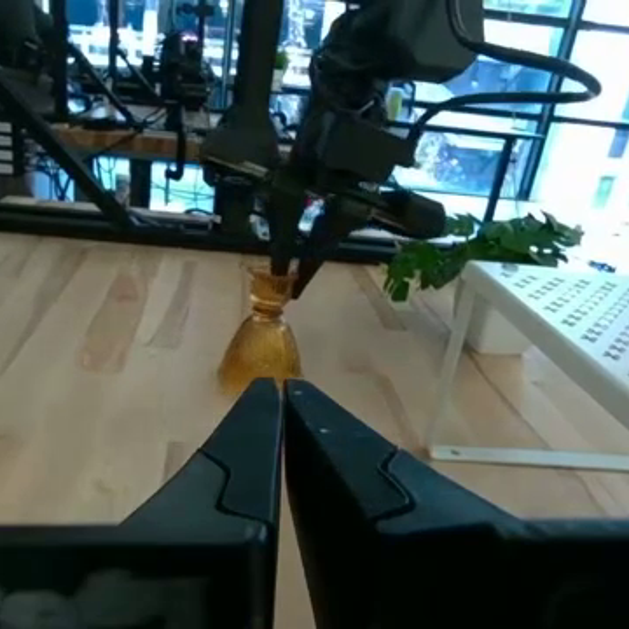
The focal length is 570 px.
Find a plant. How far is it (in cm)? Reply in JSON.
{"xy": [523, 241], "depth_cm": 48.5}
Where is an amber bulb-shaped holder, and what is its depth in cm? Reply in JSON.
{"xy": [262, 352], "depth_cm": 42.6}
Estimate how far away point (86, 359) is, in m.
0.469
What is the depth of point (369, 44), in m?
0.367
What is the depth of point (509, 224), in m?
0.512
